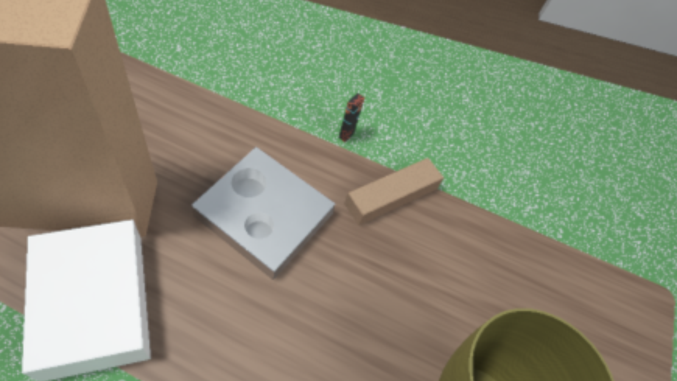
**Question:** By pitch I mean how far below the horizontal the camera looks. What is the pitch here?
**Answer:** 57°

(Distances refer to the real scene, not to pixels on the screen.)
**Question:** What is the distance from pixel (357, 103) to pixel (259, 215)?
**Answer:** 12 centimeters

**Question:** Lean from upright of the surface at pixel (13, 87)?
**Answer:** 0°

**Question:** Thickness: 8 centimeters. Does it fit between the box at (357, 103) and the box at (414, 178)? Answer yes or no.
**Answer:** no

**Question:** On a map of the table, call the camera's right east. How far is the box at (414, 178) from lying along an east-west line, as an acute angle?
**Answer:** 31°

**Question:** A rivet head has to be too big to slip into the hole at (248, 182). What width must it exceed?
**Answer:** 3 centimeters

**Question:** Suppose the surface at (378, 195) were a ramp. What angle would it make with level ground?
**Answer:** 1°

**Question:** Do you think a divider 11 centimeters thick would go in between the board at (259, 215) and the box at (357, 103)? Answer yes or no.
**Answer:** no

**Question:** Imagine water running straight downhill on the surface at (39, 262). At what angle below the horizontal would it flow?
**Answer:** 0°

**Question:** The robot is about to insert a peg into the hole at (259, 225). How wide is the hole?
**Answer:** 2 centimeters

